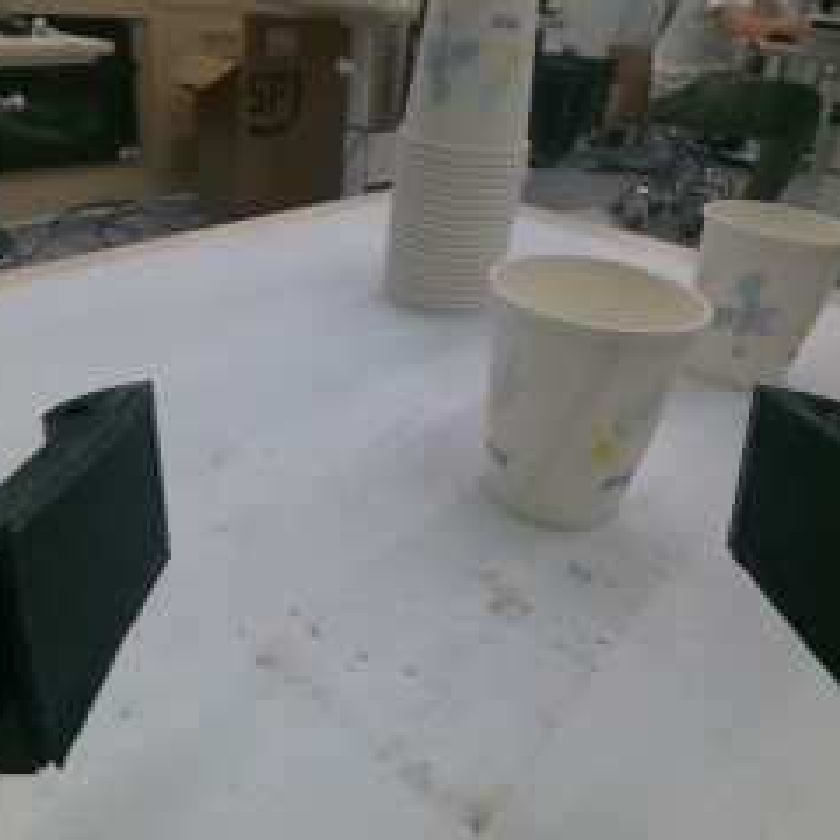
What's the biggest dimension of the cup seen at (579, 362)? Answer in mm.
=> 98
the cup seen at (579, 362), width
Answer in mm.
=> 56
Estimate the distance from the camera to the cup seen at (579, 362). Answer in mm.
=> 230
